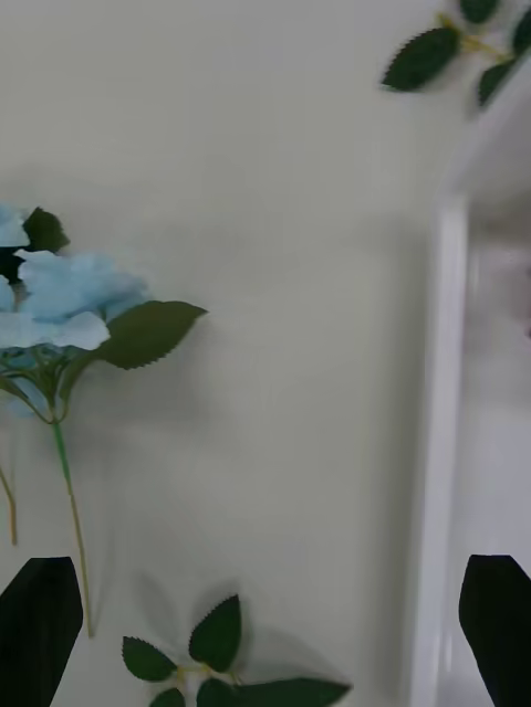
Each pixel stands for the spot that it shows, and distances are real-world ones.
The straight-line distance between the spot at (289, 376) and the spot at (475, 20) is 236 millimetres.
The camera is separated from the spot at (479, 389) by 240 millimetres.
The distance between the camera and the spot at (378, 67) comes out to 275 millimetres.
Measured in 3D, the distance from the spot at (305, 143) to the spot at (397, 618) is 307 millimetres.
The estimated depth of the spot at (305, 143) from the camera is 290 millimetres.
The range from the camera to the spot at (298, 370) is 286 millimetres.
